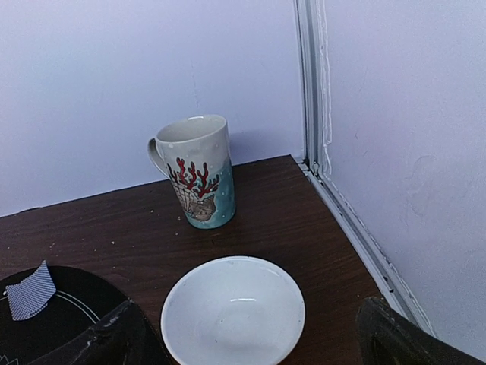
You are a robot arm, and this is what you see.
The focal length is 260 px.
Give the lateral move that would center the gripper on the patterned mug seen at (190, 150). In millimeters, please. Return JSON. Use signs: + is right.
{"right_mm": -64}
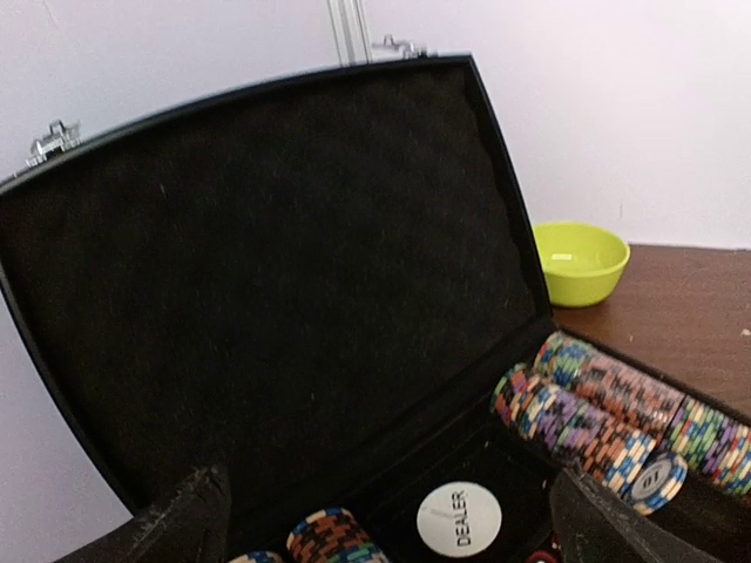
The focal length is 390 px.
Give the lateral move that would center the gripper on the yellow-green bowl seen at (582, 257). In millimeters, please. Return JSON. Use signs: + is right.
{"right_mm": 198}
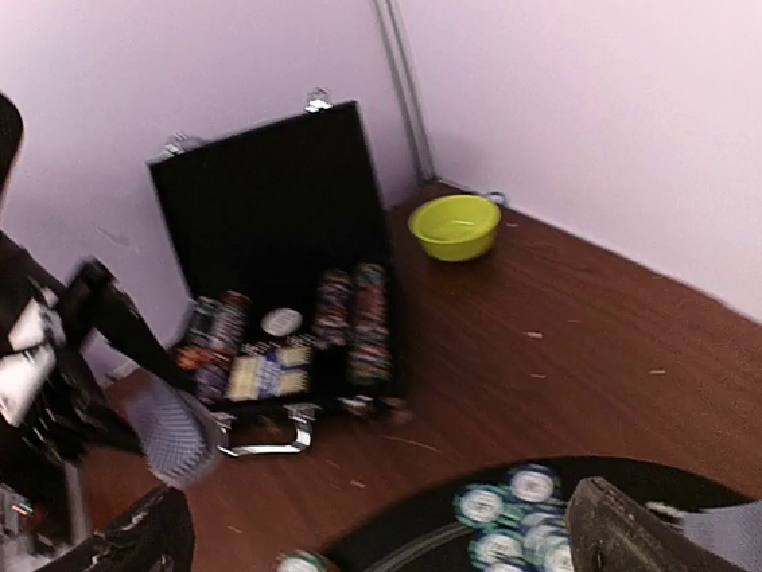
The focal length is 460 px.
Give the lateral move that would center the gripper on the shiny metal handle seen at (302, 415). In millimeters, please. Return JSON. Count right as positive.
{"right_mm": -70}
